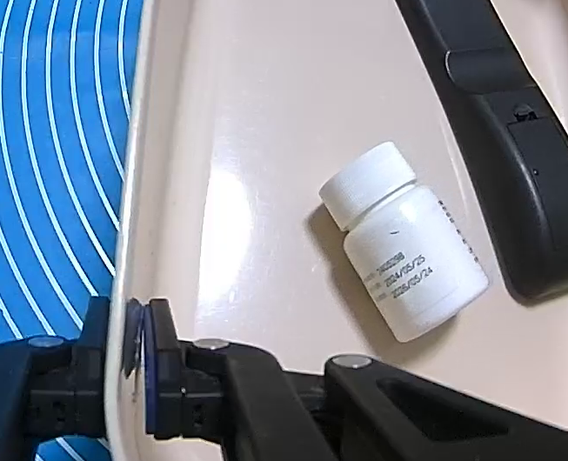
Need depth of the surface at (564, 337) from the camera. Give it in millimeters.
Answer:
It's roughly 252mm from the lens.
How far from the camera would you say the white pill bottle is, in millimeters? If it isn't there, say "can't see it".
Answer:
I'd say 210mm.
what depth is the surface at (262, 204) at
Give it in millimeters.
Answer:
Roughly 241mm.
